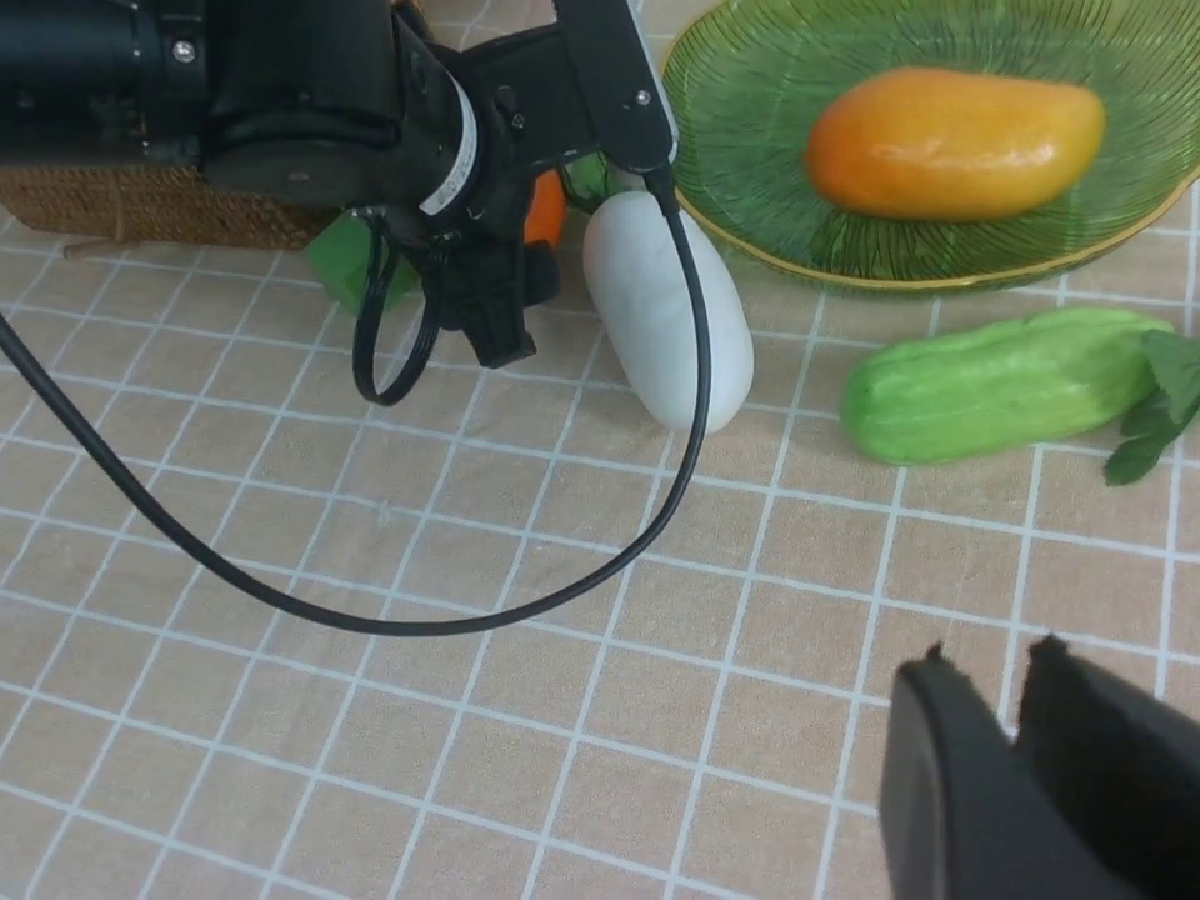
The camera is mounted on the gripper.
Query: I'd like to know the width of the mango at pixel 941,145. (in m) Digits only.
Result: 0.061
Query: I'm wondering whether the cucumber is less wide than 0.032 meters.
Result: nope
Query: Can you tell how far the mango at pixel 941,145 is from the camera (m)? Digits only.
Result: 0.461
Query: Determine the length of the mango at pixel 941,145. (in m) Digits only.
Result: 0.113
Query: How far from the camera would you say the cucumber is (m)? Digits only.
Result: 0.417
